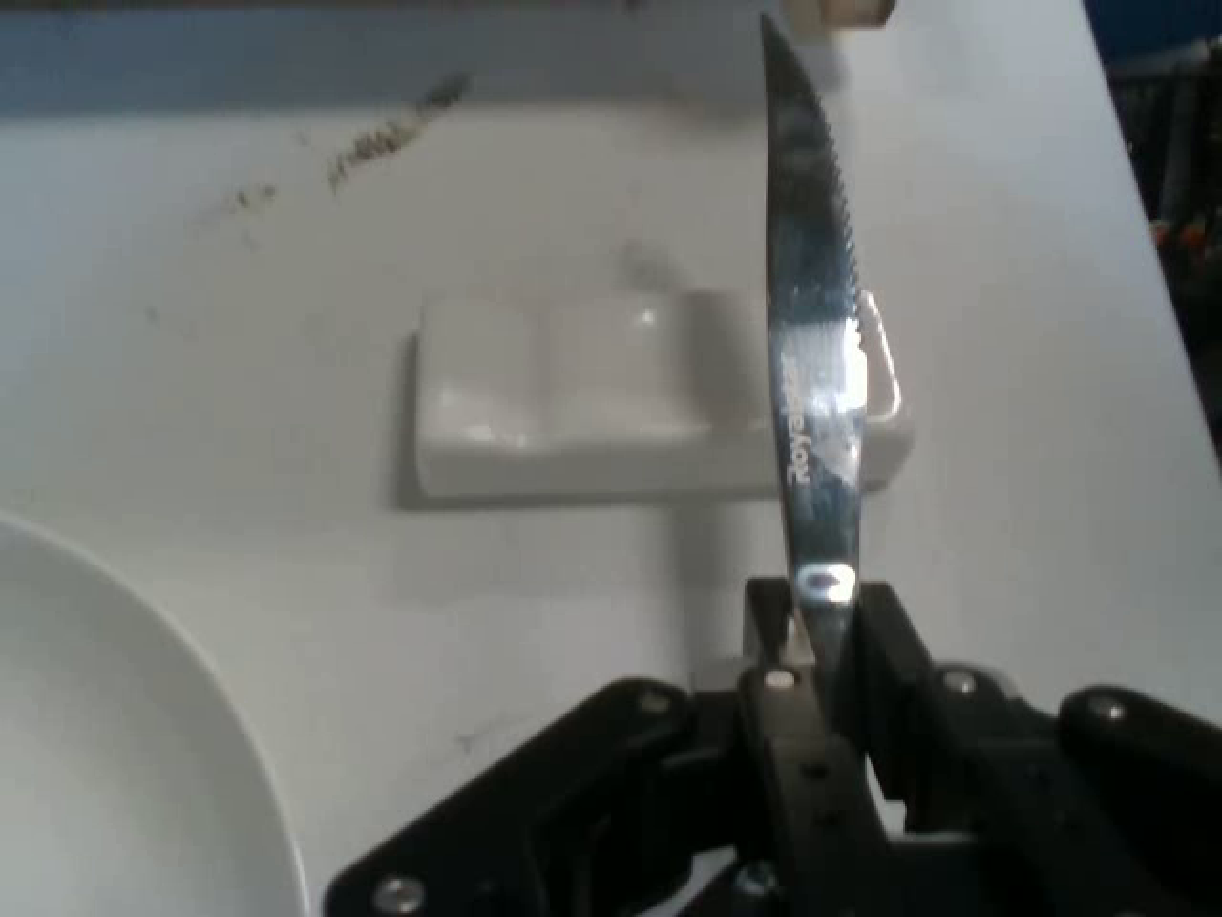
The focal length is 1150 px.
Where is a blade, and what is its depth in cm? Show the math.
Location: (810, 323)
Opposite edges: (770, 355), (863, 349)
Size in the image = √((863 - 770)² + (355 - 349)²) = 93 px
True size ≈ 1.5 cm
Depth = focal length · true size / size in the image = 1150 · 1.5 / 93 = 18.5 cm
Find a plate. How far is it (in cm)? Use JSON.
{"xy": [134, 746], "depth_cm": 20.1}
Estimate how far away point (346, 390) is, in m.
0.251
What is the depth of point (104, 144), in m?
0.273
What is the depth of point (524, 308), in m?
0.245
